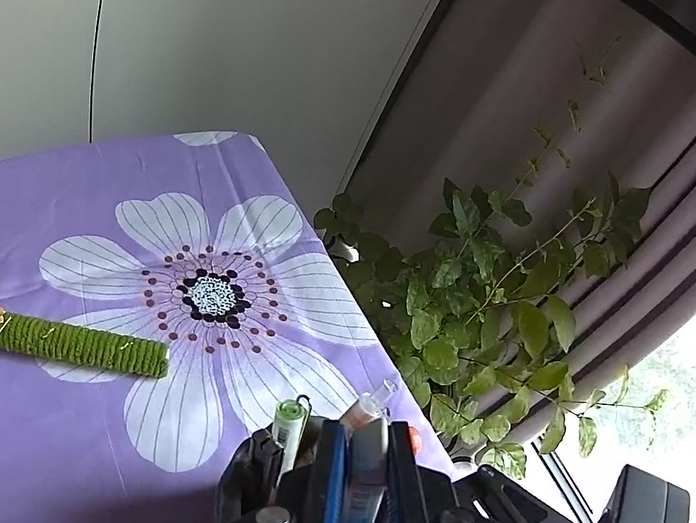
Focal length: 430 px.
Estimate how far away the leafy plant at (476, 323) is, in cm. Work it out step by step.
Actual size: about 34.6 cm
Endpoints: (472, 446), (482, 188)
Size in the image = sqrt((482 - 472)^2 + (446 - 188)^2) = 258 px
Depth = focal length * actual size / size in the image = 430 * 34.6 / 258 = 57.7 cm
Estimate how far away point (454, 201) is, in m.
0.476
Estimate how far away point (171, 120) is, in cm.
56.0
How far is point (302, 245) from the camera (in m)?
0.358
